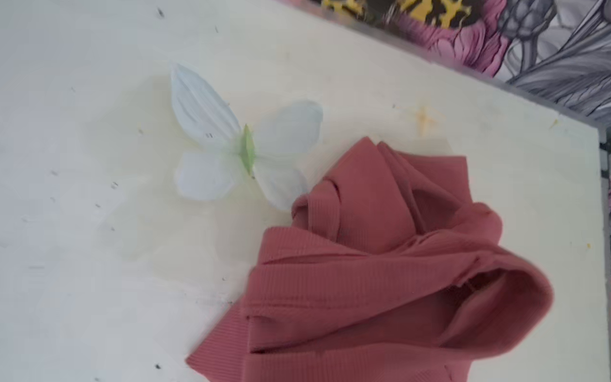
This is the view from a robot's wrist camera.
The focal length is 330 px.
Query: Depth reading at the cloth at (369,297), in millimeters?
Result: 133 mm
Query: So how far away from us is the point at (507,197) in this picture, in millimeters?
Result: 283 mm
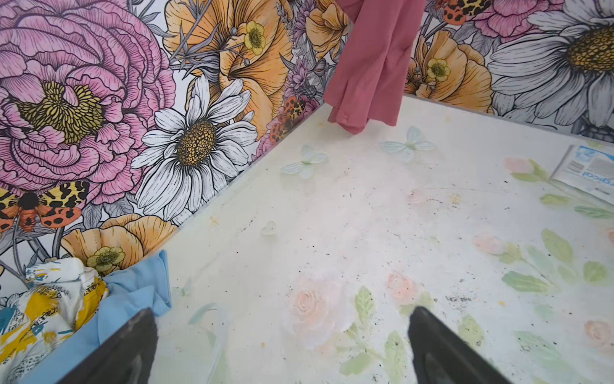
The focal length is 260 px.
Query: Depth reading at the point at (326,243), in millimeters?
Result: 493 mm
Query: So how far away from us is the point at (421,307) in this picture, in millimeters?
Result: 96 mm
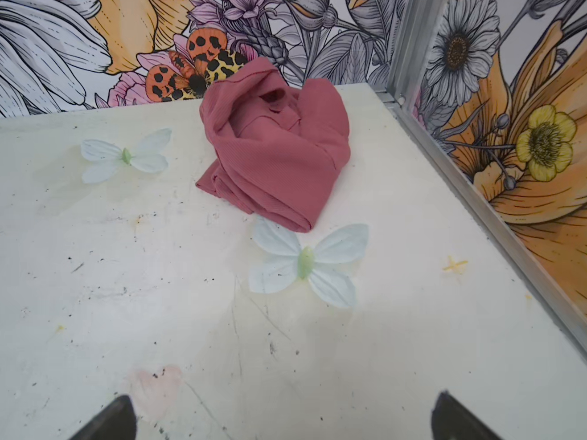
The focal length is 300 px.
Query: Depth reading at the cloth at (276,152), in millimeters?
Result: 243 mm
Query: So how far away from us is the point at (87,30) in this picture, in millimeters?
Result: 375 mm
